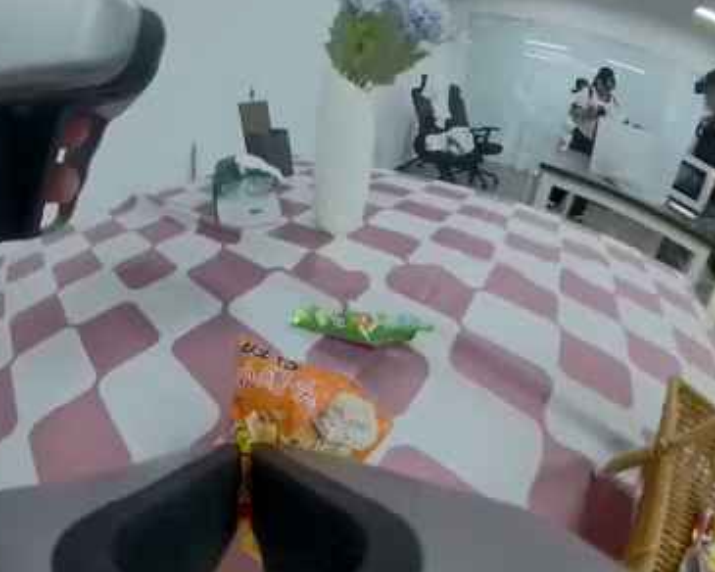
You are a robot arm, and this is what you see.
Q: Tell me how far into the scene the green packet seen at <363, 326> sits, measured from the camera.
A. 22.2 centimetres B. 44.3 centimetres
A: A
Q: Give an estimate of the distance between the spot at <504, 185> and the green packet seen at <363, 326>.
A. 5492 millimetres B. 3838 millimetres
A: B
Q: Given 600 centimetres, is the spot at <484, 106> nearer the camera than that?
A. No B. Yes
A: B
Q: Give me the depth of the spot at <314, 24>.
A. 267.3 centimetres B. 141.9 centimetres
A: B
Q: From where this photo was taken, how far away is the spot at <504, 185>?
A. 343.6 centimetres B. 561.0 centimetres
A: A
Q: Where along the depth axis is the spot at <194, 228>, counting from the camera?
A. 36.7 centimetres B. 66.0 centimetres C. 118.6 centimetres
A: A
